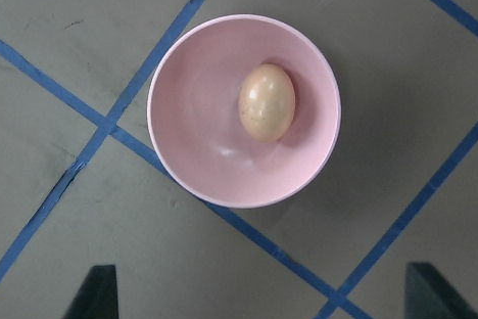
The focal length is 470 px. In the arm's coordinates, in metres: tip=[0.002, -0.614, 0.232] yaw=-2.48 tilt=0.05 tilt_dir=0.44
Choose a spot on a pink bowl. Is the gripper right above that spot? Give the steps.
Pink bowl: at (205, 149)
Where the gripper would land: (249, 150)
Gap right in the image: about -0.035 m
Gap up in the image: about 0.003 m
Image right, in the arm's axes = (cos(yaw), sin(yaw)) = (cos(-2.48), sin(-2.48)) = (-0.789, -0.614)
Image up, in the arm's axes = (-sin(yaw), cos(yaw)) = (0.614, -0.789)
Move = gap right * image right + gap up * image up = -0.035 * (-0.789, -0.614) + 0.003 * (0.614, -0.789) = (0.029, 0.019) m
Target = tip + move = (0.002, -0.614) + (0.029, 0.019) = (0.031, -0.595) m
Distance to move = sqrt(0.029^2 + 0.019^2) = 0.035 m
Lined up (within 0.02 m)? 0.035 >= 0.02, so no
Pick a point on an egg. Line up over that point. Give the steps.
Egg: at (267, 95)
Where the gripper would land: (249, 150)
Gap right in the image: about 0.014 m
Gap up in the image: about 0.045 m
Image right, in the arm's axes = (cos(yaw), sin(yaw)) = (cos(-2.48), sin(-2.48)) = (-0.789, -0.614)
Image up, in the arm's axes = (-sin(yaw), cos(yaw)) = (0.614, -0.789)
Move = gap right * image right + gap up * image up = 0.014 * (-0.789, -0.614) + 0.045 * (0.614, -0.789) = (0.017, -0.044) m
Target = tip + move = (0.002, -0.614) + (0.017, -0.044) = (0.019, -0.658) m
Distance to move = sqrt(0.017^2 + (-0.044)^2) = 0.047 m
Lined up before moving (within 0.02 m)? 0.047 >= 0.02, so no
